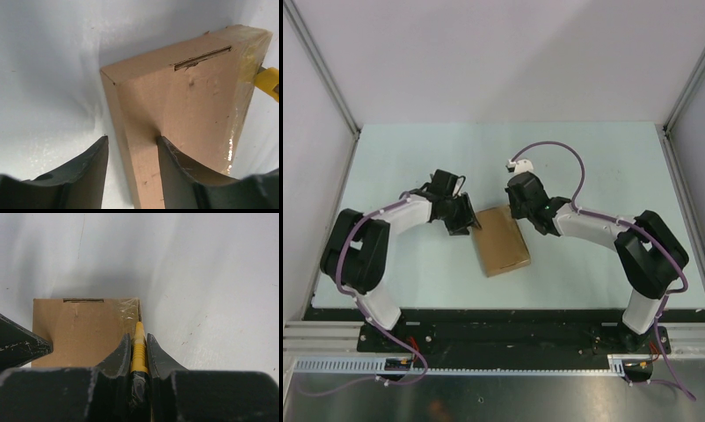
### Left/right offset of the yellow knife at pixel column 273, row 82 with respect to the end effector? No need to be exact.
right by 4 inches

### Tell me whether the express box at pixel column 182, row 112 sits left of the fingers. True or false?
false

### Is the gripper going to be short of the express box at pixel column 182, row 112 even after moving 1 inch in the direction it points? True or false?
false

